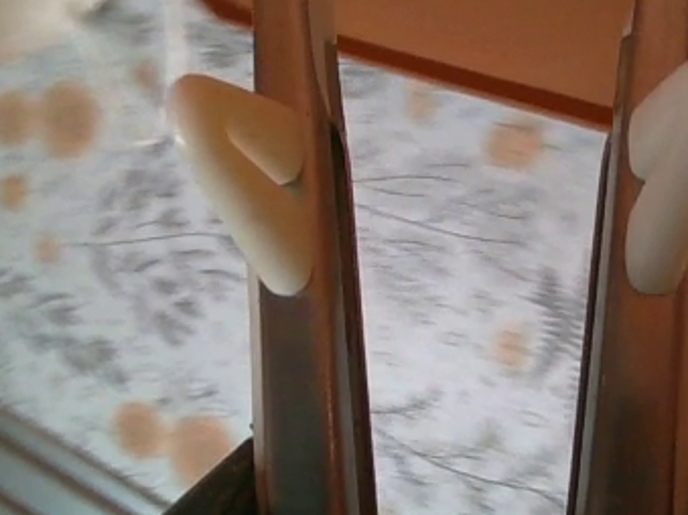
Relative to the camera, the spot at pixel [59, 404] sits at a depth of 17.1 in.
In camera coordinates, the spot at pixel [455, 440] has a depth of 13.0 in.
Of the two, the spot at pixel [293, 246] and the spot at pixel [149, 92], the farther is the spot at pixel [149, 92].
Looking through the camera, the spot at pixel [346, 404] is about 3.2 in away.
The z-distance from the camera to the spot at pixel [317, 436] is 3.1 in.
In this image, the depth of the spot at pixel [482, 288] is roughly 12.5 in.
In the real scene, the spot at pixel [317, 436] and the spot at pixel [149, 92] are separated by 13.2 in, point to point.
